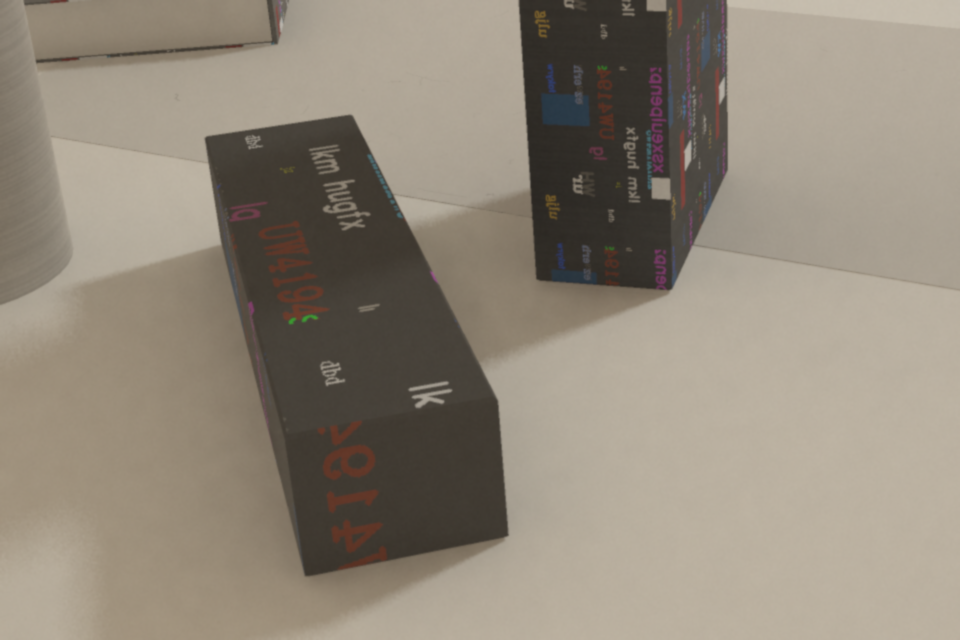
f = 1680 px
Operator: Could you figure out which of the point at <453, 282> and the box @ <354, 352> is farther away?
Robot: point at <453, 282>
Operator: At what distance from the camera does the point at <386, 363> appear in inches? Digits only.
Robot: 14.7
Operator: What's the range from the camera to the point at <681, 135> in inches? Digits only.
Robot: 18.4
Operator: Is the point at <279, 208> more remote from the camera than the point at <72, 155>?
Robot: nope
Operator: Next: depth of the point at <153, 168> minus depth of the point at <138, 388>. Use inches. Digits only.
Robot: 5.5
